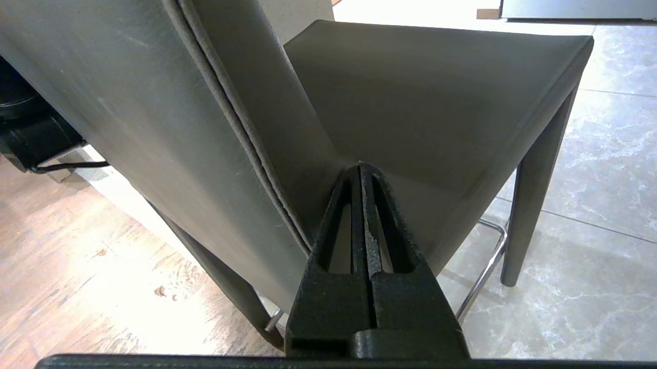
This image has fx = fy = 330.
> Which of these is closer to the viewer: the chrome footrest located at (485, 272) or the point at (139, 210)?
Going with the chrome footrest located at (485, 272).
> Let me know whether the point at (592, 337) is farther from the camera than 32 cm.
yes
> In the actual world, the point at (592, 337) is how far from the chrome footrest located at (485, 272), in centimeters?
Around 21.1 cm.
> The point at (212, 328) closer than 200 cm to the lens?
yes
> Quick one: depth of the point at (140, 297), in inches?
36.5 in from the camera.
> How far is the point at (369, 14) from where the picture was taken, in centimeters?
The camera is 206.3 cm from the point at (369, 14).
